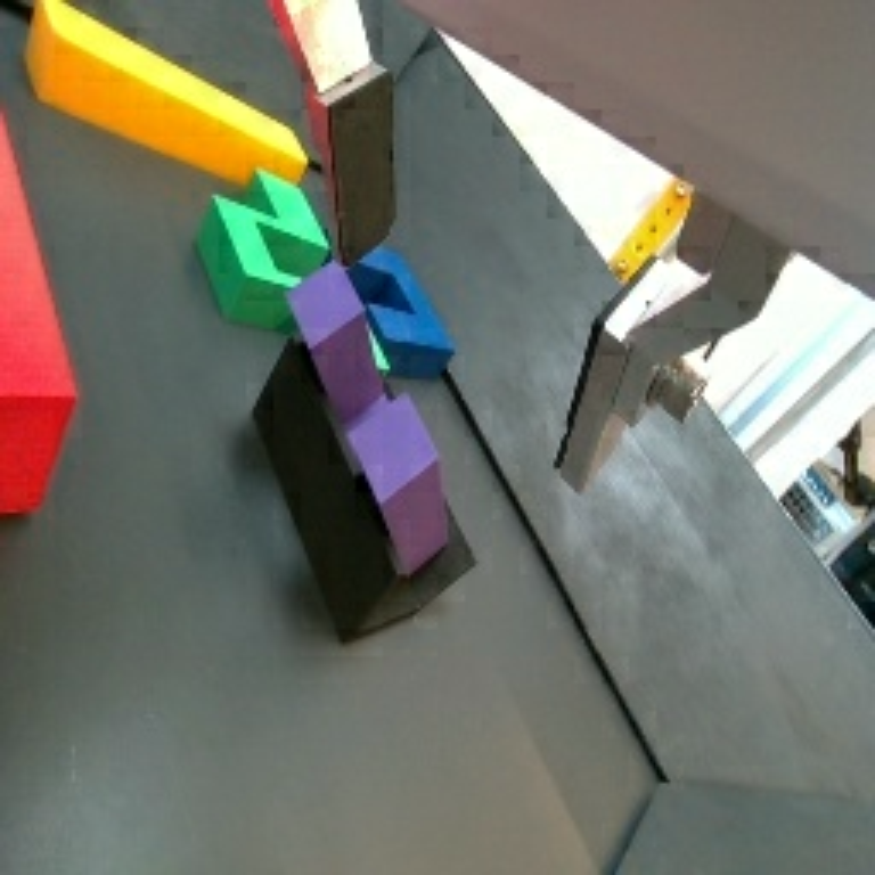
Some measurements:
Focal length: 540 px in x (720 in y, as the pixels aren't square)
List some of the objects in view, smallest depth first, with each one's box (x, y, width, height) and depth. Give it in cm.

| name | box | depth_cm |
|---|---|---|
| purple block | [349, 396, 99, 178] | 23.6 |
| purple block | [287, 263, 96, 161] | 26.0 |
| yellow block | [27, 0, 281, 185] | 33.5 |
| green block | [198, 171, 134, 161] | 35.6 |
| green block | [369, 332, 21, 44] | 38.7 |
| blue block | [349, 246, 106, 133] | 44.4 |
| yellow block | [608, 178, 86, 106] | 57.7 |

